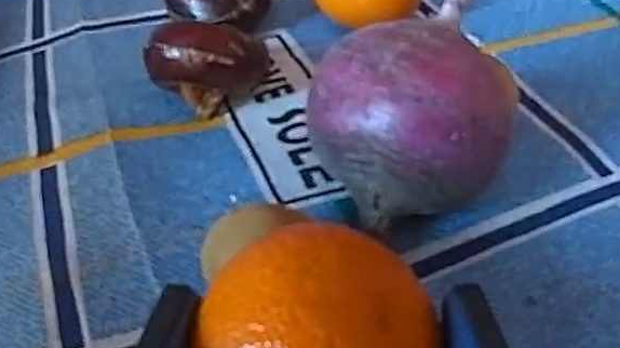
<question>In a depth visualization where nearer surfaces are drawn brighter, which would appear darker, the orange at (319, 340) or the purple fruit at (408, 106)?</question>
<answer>the purple fruit</answer>
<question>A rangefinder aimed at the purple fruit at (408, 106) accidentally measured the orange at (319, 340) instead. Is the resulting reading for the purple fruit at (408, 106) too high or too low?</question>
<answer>too low</answer>
